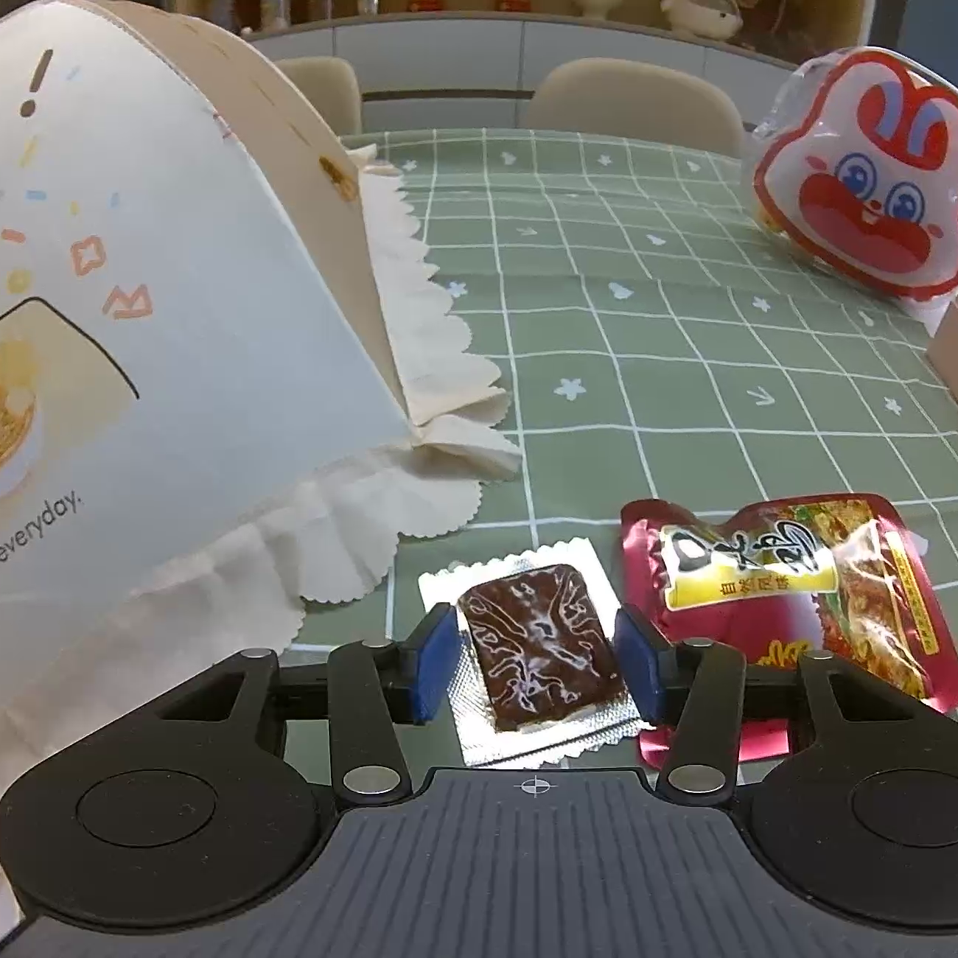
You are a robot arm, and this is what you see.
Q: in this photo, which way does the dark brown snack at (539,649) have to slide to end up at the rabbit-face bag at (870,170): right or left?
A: right
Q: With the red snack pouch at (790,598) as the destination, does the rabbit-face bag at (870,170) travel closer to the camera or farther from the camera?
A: closer
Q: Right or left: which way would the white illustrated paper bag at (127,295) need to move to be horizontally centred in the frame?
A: right
